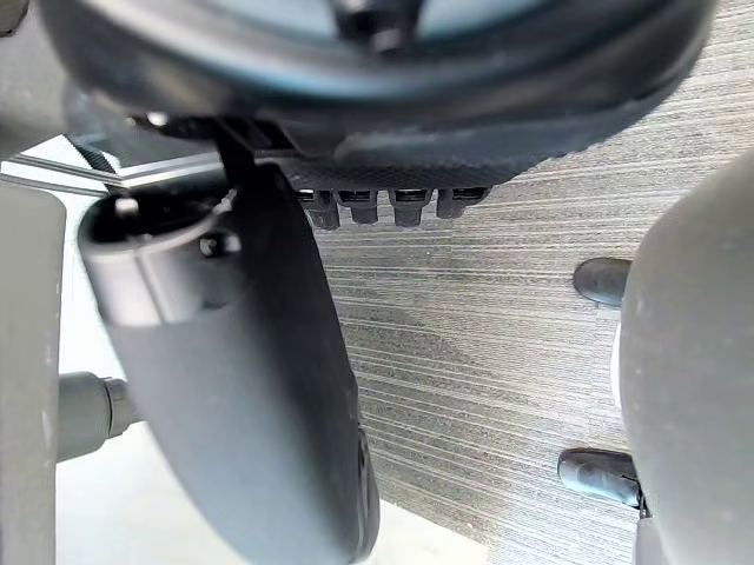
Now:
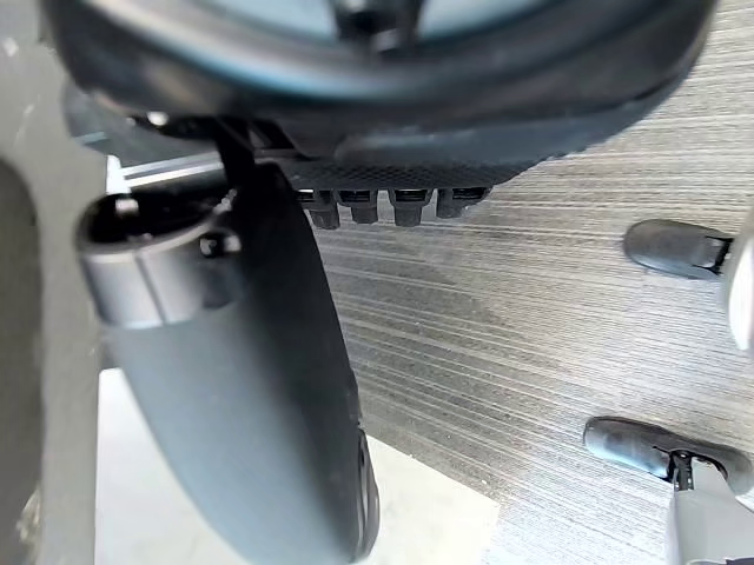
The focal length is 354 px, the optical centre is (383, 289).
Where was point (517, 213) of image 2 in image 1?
[475, 256]
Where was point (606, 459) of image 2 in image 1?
[581, 491]
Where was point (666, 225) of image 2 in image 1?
[609, 262]
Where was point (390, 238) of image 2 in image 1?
[360, 283]
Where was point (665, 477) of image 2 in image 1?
[636, 505]
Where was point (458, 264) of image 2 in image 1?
[425, 306]
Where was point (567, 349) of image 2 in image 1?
[534, 383]
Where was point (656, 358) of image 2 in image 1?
[616, 388]
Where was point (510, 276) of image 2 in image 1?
[474, 315]
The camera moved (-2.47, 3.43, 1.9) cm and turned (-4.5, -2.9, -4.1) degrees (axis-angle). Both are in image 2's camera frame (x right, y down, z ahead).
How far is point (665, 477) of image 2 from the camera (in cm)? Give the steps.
Match in image 1: (636, 505)
Lens distortion: small
Without the rotation = (636, 505) rotated by (4.5, 2.9, 4.1) degrees = (636, 493)
Shift in x = 636 - 665 = -29 px
Pixels from centre = 636 - 383 = 253 px
Depth = (focal length × move right - pixels from centre × move ahead) / shift = (354 × (-2.47) - 253 × 1.9) / (-29) = (-874.38 - 480.7) / (-29) = -1355.08 / (-29) = 46.7 cm
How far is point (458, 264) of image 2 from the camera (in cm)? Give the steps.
Match in image 1: (425, 306)
Lens distortion: small
Without the rotation = (425, 306) rotated by (4.5, 2.9, 4.1) degrees = (443, 282)
Shift in y = 282 - 264 = 18 px
Pixels from centre = 282 - 289 = -7 px
Depth = (focal length × move down - pixels from centre × move ahead) / shift = (354 × 3.43 - (-7) × 1.9) / 18 = (1214.22 - (-13.3)) / 18 = 1227.52 / 18 = 68.2 cm
